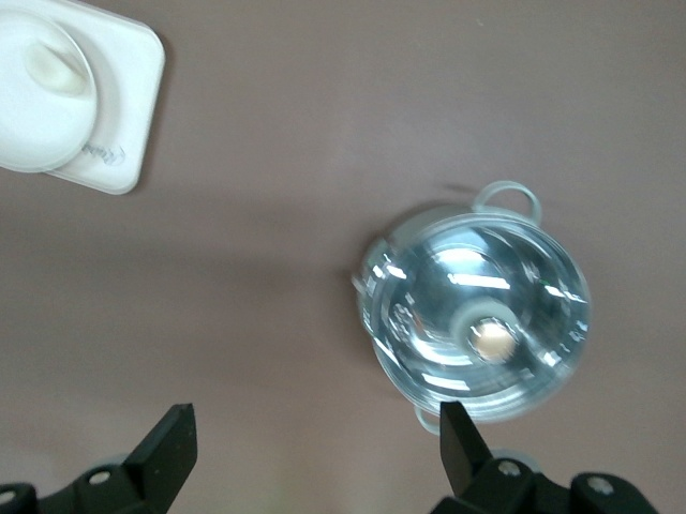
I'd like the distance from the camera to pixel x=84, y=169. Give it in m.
It's about 0.565 meters away.
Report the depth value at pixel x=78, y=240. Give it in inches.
Maybe 23.3 inches.
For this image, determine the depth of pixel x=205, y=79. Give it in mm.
542 millimeters.
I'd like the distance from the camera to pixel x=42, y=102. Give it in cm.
It's 54.9 centimeters away.
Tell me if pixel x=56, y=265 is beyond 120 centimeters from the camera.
No
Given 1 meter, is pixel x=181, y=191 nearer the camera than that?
Yes
